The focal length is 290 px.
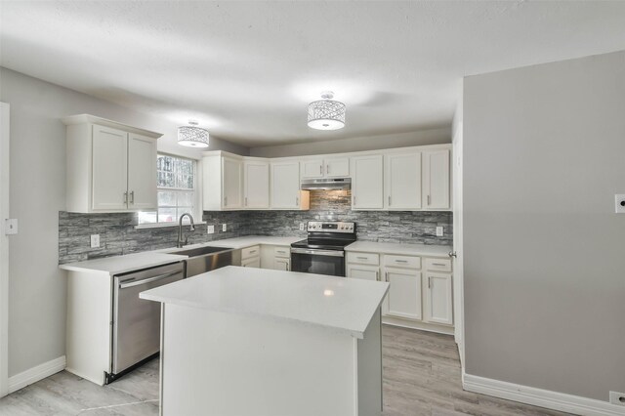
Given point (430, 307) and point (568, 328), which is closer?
point (568, 328)

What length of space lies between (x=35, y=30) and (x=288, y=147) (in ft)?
11.3

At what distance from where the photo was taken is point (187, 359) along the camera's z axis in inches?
67.9

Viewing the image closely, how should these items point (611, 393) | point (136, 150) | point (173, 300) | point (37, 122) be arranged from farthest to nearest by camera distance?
point (136, 150) > point (37, 122) > point (611, 393) > point (173, 300)

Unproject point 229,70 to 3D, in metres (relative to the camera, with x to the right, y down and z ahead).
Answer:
(-0.64, -1.05, 2.19)

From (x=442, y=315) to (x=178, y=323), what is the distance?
2730 millimetres

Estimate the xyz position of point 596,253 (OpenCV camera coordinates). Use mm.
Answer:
(1932, 309, 1945)

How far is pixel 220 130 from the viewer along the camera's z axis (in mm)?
3953

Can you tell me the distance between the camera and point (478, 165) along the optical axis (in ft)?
7.29

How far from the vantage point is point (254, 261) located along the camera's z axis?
4074 millimetres

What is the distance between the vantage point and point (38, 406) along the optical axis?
202cm

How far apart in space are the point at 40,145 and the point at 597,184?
4215mm

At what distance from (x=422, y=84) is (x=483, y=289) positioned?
174 centimetres

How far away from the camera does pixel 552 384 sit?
2.03m

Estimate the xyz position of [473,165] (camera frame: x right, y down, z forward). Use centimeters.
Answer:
(126, -33, 224)

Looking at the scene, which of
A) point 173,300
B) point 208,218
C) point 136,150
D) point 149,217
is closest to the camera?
point 173,300

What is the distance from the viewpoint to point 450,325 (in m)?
3.16

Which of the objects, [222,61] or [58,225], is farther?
[58,225]

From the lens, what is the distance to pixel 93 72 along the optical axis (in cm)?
222

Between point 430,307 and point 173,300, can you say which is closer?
point 173,300

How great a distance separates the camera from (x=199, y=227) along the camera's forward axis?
400 centimetres

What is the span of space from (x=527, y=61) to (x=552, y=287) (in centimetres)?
162

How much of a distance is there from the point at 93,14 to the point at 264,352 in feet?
6.67
